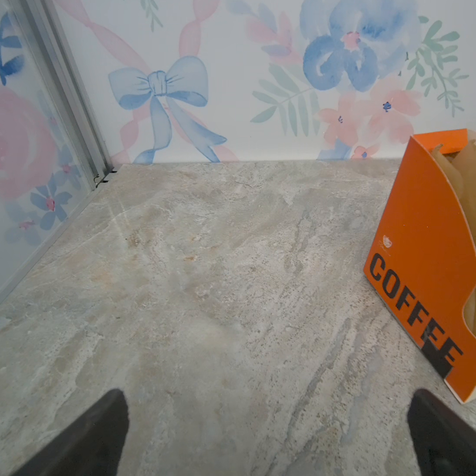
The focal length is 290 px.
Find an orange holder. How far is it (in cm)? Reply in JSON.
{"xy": [425, 248], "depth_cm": 18.4}
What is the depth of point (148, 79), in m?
0.423
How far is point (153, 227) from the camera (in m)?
0.334
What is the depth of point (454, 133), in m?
0.202
